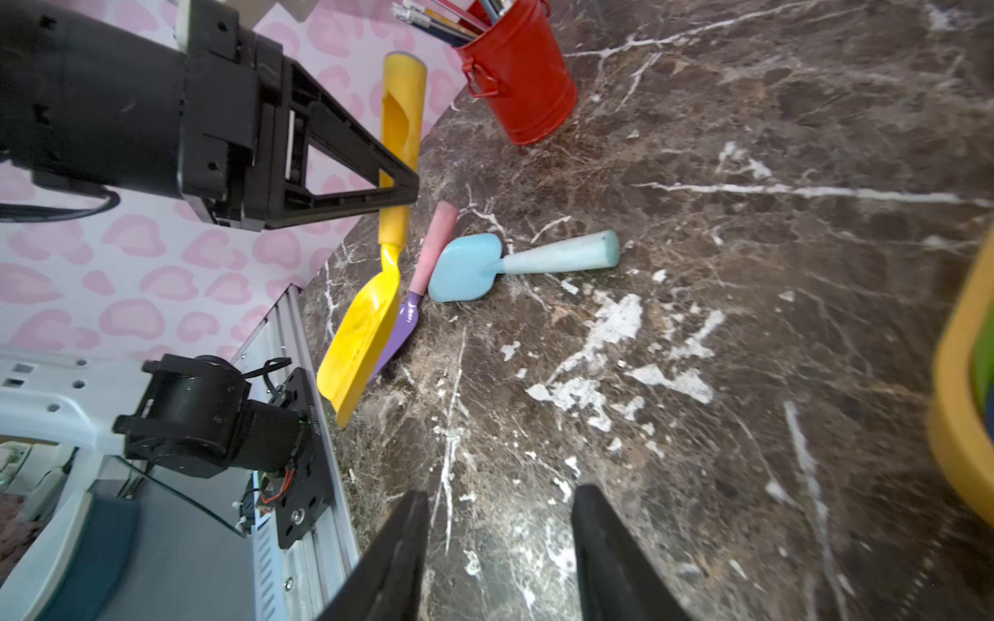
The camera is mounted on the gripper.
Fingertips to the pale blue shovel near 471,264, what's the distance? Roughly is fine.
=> Around 277mm
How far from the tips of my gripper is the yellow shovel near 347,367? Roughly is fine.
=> Around 147mm
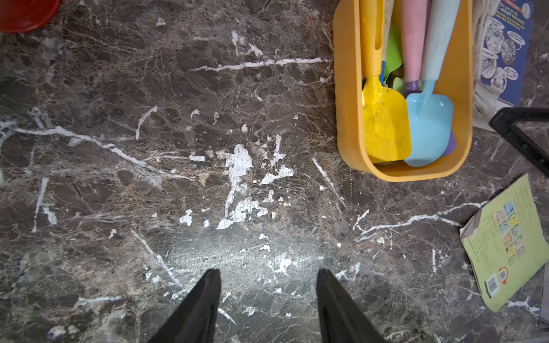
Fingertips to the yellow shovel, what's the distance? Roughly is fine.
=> Around 243mm
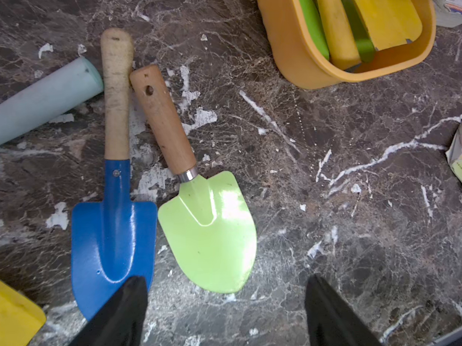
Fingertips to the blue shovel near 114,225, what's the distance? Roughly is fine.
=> Around 129mm
